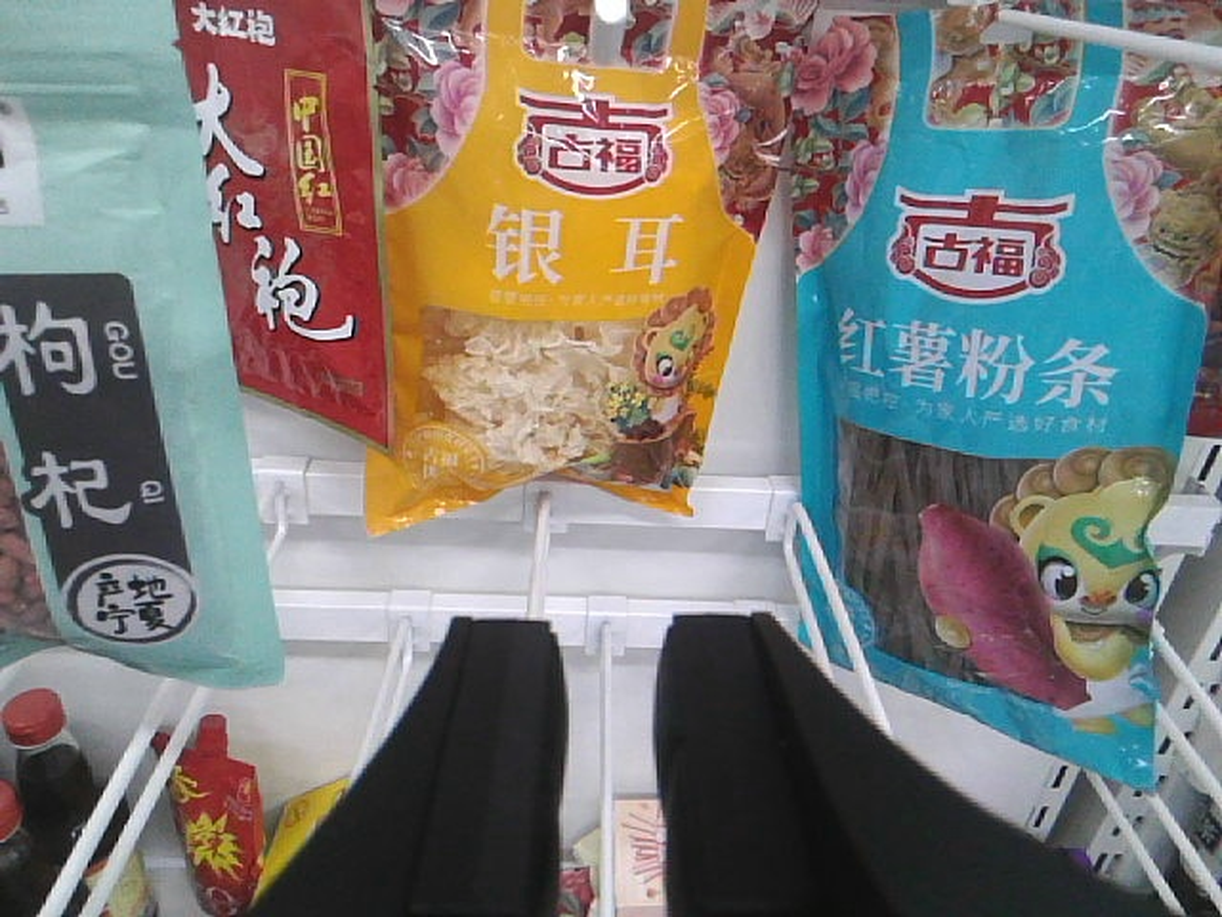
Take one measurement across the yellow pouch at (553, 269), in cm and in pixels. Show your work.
Real size ≈ 16.8 cm
Endpoints: (389, 256), (743, 284)
Apparent size = √((743 − 389)² + (284 − 256)²) = 355 px
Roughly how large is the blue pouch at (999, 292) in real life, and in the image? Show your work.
Real size ≈ 33.3 cm
Endpoints: (999, 46), (999, 728)
Apparent size = 728 − 46 = 682 px
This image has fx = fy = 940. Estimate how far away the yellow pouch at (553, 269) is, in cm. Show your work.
Distance from the camera = focal length × real size ÷ apparent size = 940 × 16.8 ÷ 355 = 44.5 cm
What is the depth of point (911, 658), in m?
0.51
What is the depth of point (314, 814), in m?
0.67
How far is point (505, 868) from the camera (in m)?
0.07
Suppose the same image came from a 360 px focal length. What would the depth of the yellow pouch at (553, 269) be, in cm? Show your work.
Distance from the camera = focal length × real size ÷ apparent size = 360 × 16.8 ÷ 355 = 17.0 cm
